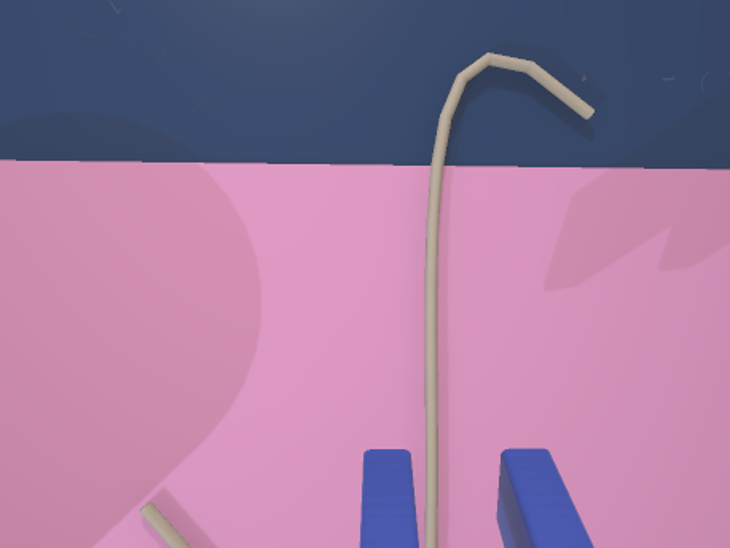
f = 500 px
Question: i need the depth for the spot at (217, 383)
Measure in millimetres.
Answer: The spot at (217, 383) sits about 140 mm away.

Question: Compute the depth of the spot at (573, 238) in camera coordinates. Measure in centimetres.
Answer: The camera is 15.1 cm from the spot at (573, 238).

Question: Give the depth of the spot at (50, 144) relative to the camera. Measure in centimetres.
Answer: Looks like 13.8 cm.

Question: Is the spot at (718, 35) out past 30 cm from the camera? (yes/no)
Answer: No.

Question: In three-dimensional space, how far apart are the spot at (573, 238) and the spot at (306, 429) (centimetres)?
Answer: That's roughly 9.7 cm.

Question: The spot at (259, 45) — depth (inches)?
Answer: Maybe 5.7 in.

